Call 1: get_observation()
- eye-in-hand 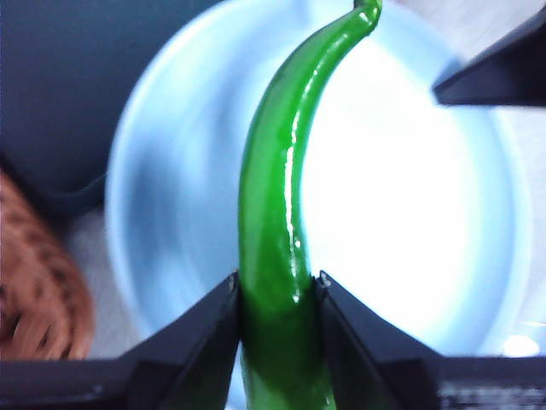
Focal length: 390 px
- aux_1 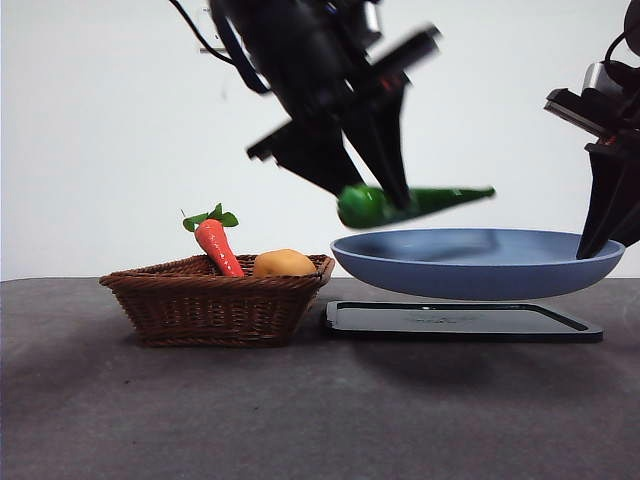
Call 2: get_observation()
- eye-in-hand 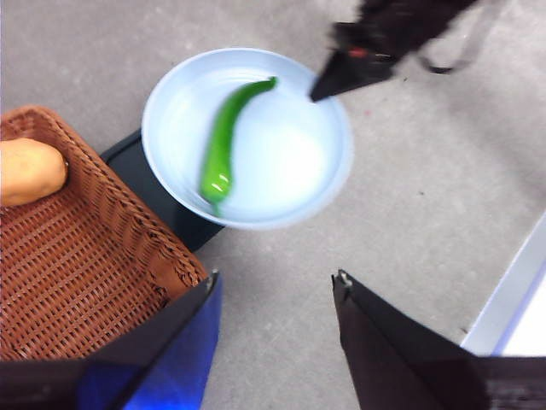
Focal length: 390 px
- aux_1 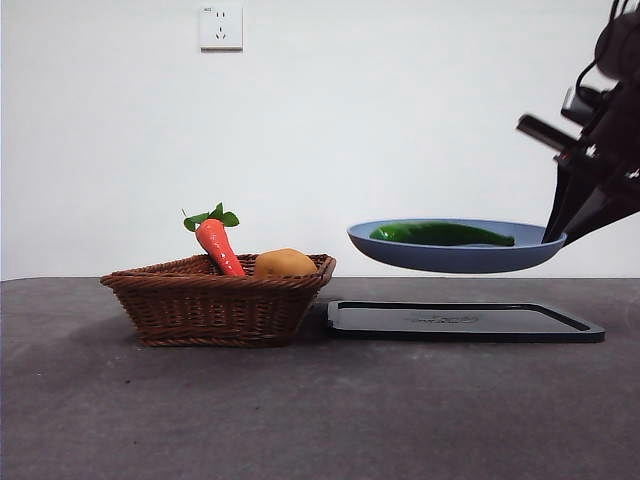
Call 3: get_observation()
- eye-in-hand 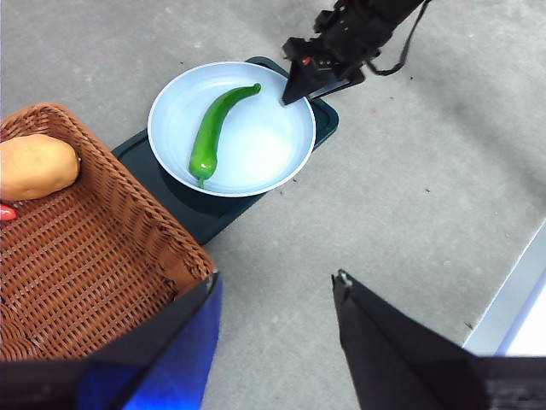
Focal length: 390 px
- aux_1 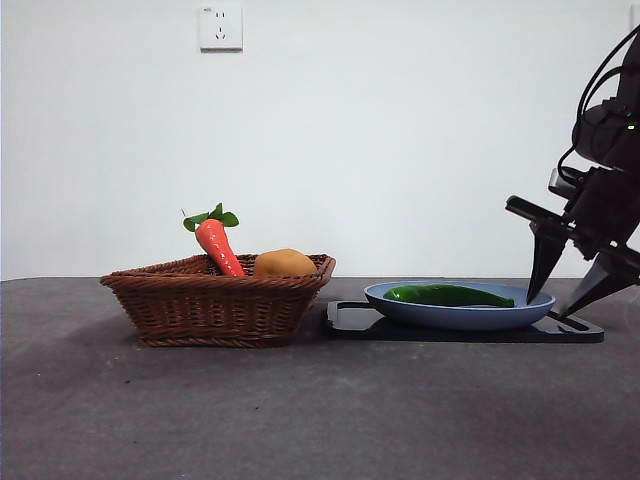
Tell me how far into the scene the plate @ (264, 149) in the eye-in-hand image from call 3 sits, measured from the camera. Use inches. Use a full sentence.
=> The camera is separated from the plate @ (264, 149) in the eye-in-hand image from call 3 by 19.3 inches.
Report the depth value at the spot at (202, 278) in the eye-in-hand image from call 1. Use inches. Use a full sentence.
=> The spot at (202, 278) in the eye-in-hand image from call 1 is at a depth of 7.5 inches.
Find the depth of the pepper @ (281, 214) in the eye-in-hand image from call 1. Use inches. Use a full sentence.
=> The camera is separated from the pepper @ (281, 214) in the eye-in-hand image from call 1 by 4.4 inches.
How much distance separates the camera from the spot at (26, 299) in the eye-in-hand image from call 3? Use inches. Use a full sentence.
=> As far as I can tell, the spot at (26, 299) in the eye-in-hand image from call 3 is 14.8 inches from the camera.
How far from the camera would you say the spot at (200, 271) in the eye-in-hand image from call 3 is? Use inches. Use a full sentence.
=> Relative to the camera, the spot at (200, 271) in the eye-in-hand image from call 3 sits at a depth of 14.1 inches.
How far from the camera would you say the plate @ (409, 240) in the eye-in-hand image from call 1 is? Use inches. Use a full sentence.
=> Looking through the camera, the plate @ (409, 240) in the eye-in-hand image from call 1 is about 8.5 inches away.
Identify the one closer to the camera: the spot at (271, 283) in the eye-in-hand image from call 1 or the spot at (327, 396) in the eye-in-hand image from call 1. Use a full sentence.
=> In the comparison between the spot at (271, 283) in the eye-in-hand image from call 1 and the spot at (327, 396) in the eye-in-hand image from call 1, the closer to the camera is the spot at (327, 396) in the eye-in-hand image from call 1.
